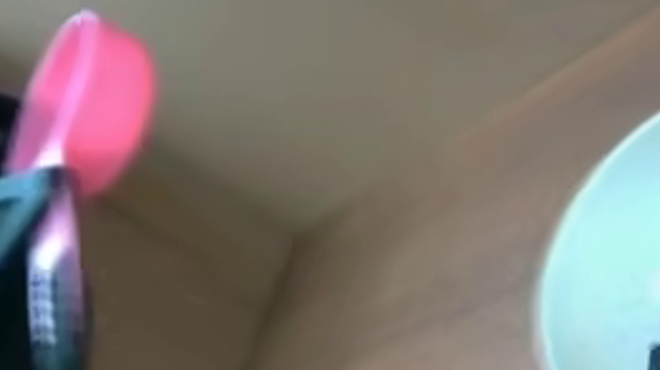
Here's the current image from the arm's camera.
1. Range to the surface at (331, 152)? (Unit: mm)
1009 millimetres.
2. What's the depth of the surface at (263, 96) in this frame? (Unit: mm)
956 millimetres.
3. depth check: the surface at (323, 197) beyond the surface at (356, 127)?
Yes.
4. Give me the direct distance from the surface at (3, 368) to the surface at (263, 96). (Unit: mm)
686 millimetres.
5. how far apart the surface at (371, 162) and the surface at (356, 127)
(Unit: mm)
65 millimetres.
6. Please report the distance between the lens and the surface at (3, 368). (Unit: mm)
292 millimetres.
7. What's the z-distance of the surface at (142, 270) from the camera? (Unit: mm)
1069 millimetres.
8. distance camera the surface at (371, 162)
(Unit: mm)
1001 millimetres.
